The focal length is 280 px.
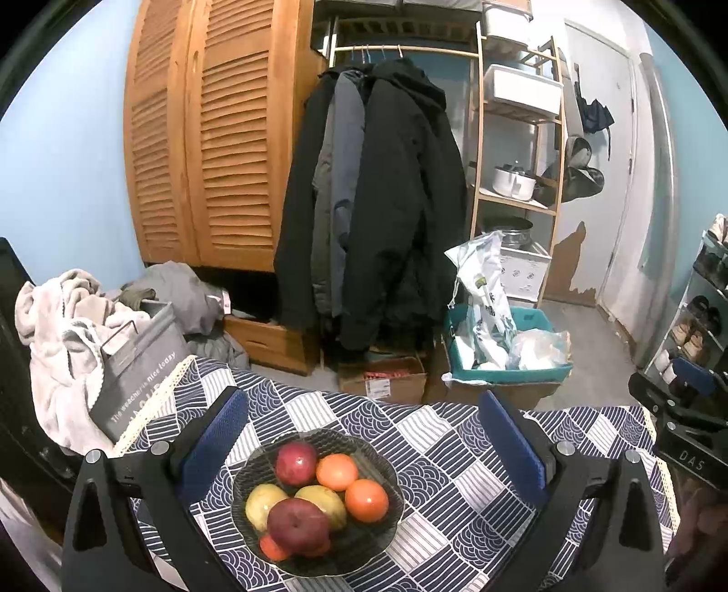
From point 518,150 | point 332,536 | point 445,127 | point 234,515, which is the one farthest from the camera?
point 518,150

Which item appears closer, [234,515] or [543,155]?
[234,515]

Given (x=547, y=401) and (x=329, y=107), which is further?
(x=547, y=401)

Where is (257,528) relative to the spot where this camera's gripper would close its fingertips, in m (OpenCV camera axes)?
(-0.140, 0.263, 0.139)

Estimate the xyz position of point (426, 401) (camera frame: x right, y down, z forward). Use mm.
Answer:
(210, 311, 864)

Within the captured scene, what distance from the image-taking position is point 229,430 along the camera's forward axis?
0.297 ft

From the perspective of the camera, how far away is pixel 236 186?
2.306ft

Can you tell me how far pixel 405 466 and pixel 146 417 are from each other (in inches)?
19.87

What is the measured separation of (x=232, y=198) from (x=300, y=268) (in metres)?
0.319

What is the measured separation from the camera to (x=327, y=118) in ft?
1.892

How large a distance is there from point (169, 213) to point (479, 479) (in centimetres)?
115.7

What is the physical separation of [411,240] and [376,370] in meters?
0.470

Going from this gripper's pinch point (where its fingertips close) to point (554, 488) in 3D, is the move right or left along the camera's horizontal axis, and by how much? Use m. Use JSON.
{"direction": "right", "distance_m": 0.052}

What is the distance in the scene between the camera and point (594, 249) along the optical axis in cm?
138.2

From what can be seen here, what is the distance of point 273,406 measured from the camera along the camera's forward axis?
49.1 cm

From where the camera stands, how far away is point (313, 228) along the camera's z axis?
2.150ft

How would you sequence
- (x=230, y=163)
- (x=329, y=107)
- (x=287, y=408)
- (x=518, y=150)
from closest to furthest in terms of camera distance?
(x=287, y=408) < (x=329, y=107) < (x=230, y=163) < (x=518, y=150)

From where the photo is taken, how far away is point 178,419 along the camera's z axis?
0.427 metres

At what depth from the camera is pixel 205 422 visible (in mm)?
80

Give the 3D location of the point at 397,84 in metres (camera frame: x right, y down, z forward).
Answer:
(0.087, -0.541, 0.517)

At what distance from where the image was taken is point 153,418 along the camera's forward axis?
1.348 ft

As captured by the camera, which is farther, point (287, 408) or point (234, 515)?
point (287, 408)

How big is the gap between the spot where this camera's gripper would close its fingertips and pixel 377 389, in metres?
0.755

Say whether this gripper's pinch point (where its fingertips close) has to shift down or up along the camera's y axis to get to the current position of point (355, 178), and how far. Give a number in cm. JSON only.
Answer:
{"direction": "up", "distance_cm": 32.4}

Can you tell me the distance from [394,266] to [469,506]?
52.6 cm

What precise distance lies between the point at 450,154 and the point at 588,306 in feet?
5.516

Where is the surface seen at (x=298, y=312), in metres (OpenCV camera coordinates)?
(-0.176, 0.015, 0.758)
